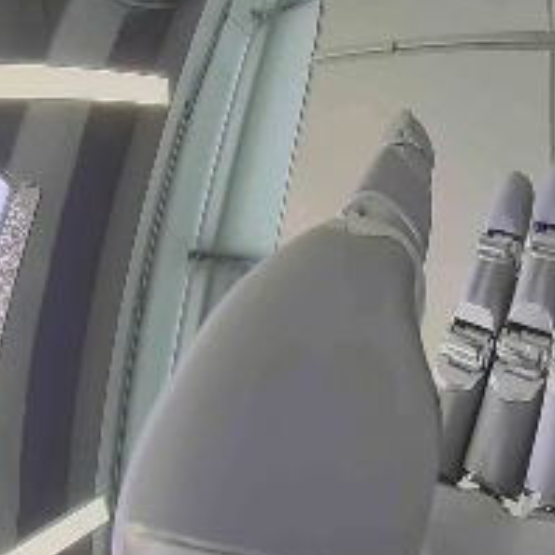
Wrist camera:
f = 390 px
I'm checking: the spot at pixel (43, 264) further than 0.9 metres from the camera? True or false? True.
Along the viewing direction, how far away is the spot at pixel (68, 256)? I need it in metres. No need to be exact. 1.8
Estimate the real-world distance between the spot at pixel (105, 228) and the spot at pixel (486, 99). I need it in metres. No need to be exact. 1.8
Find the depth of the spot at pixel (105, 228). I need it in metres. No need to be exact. 1.9
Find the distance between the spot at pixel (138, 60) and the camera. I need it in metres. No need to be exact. 1.9
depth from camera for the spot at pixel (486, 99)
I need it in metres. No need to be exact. 0.9
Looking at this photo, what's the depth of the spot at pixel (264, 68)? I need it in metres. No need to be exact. 2.0
